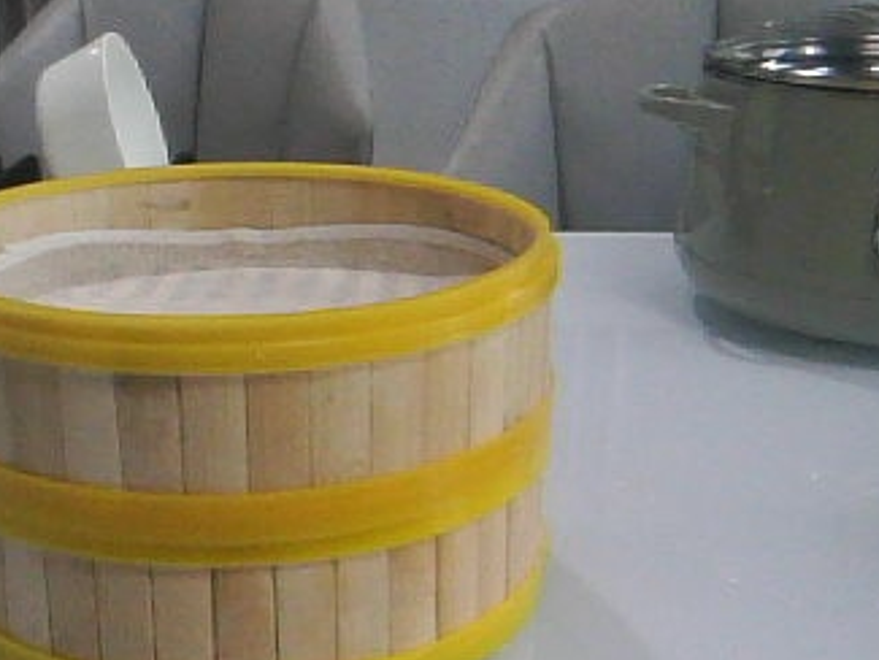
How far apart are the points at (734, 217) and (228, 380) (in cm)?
43.8
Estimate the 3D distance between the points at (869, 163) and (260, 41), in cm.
101.3
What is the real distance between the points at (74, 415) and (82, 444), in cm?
0.9
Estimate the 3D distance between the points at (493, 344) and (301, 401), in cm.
6.6
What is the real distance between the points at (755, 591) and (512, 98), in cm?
68.1
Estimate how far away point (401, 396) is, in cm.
37.4
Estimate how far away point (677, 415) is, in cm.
63.8
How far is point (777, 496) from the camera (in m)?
0.556
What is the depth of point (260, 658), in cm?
39.2
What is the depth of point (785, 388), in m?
0.675
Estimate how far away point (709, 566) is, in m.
0.500
